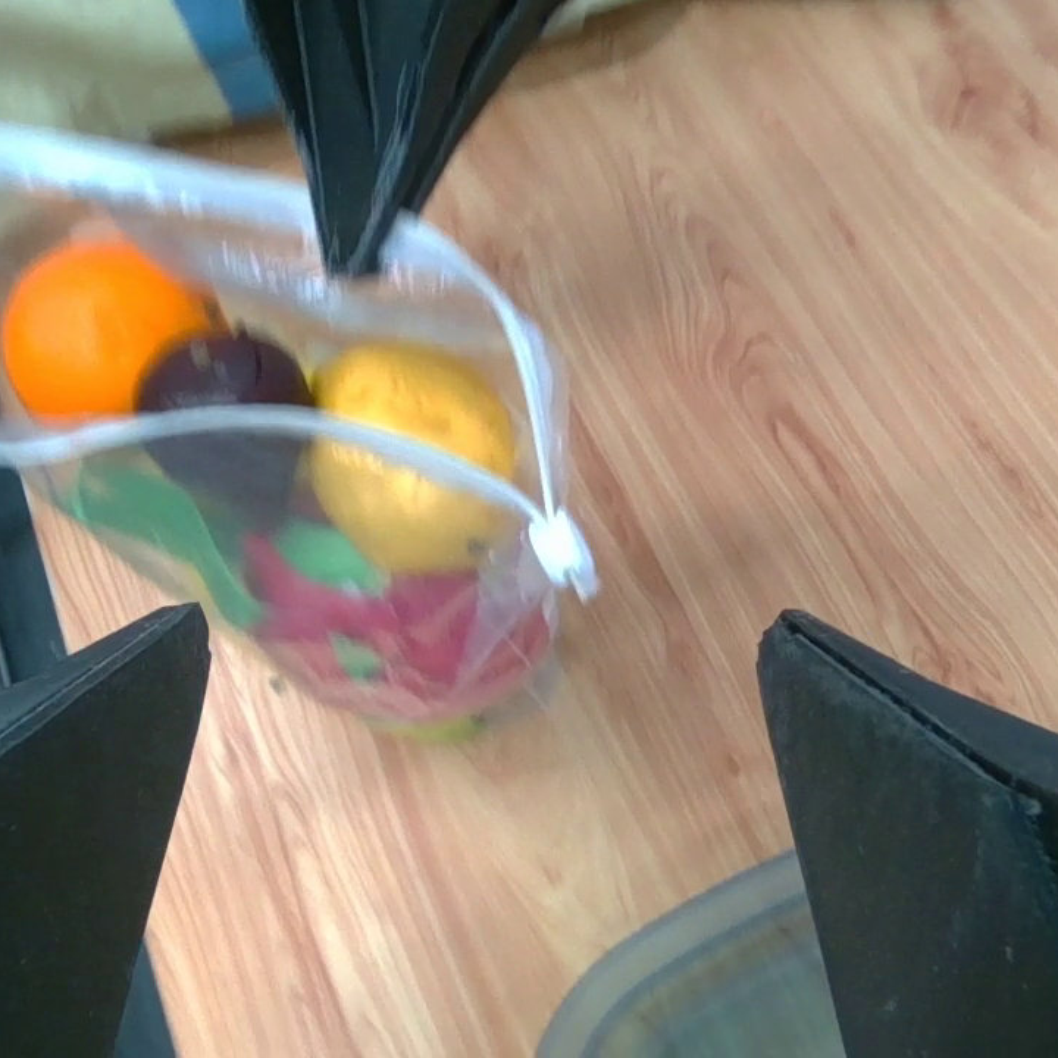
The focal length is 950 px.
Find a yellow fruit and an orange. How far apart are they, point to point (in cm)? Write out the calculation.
Yellow fruit: pixel (422, 526), depth ~ 24.9 cm
Orange: pixel (96, 313), depth ~ 27.7 cm
Difference across the image ~ 11.6 cm
Depth difference = 27.7 - 24.9 = 2.8 cm
Straight-line distance = sqrt(difference across the image**2 + depth difference**2) = sqrt(11.6**2 + 2.8**2) = 11.9 cm
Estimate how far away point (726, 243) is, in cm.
50.0
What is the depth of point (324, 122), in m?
0.23
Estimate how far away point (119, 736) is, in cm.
11.6
